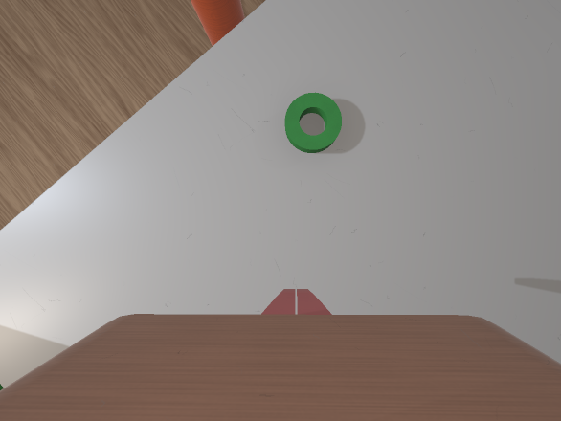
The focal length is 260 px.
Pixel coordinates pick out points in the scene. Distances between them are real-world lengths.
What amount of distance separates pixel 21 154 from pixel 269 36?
136.5 centimetres

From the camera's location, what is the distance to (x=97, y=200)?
1.031 ft

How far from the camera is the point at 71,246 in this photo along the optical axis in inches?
12.47

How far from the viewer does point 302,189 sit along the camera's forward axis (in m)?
0.31

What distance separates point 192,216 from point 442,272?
12.13 inches

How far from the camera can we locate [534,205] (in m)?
0.30

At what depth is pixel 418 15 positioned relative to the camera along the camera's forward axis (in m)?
0.30

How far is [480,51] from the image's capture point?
0.968ft

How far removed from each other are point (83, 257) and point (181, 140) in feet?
0.61

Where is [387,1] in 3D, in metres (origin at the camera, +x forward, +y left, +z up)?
(0.297, -0.127, 0.249)

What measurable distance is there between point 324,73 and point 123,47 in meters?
1.19

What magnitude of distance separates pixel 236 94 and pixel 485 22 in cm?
30.7

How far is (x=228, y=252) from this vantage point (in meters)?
0.31

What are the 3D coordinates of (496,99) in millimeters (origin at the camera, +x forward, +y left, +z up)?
(296, -257, 132)

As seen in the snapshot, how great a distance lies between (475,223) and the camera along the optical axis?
300mm

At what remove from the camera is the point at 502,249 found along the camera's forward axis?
0.30 metres

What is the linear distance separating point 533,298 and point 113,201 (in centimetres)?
51.9

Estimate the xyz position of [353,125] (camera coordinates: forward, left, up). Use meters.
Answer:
(0.302, -0.088, 0.102)
